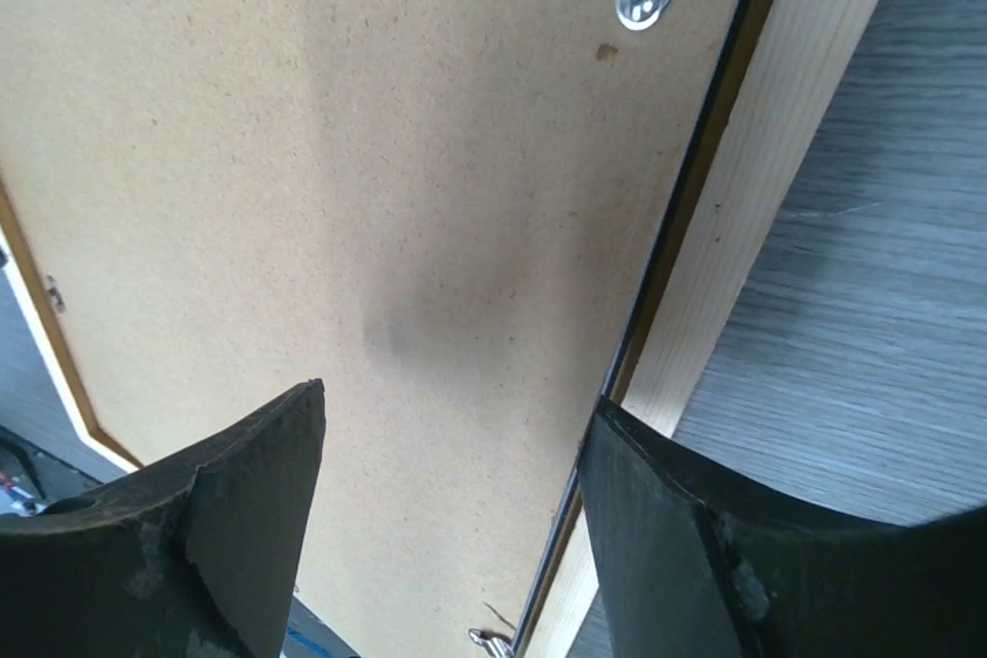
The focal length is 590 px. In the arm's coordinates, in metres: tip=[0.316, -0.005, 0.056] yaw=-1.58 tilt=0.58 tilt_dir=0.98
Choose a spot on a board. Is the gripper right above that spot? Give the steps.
Board: pixel (352, 178)
Going straight down, the gripper lands at: (502, 331)
Offset right in the picture ≈ -0.051 m
Offset up in the picture ≈ 0.038 m
Picture right, in the arm's axes = (cos(yaw), sin(yaw)) = (cos(-1.58), sin(-1.58)) = (-0.009, -1.000)
Picture up, in the arm's axes = (-sin(yaw), cos(yaw)) = (1.000, -0.009)
Move = offset right · picture right + offset up · picture up = -0.051 · (-0.009, -1.000) + 0.038 · (1.000, -0.009) = (0.038, 0.051) m
Target = tip + move = (0.316, -0.005) + (0.038, 0.051) = (0.354, 0.046) m
Length of the move = √(0.038² + 0.051²) = 0.064 m
Lined up (within 0.02 m)? 0.064 ≥ 0.02, so no
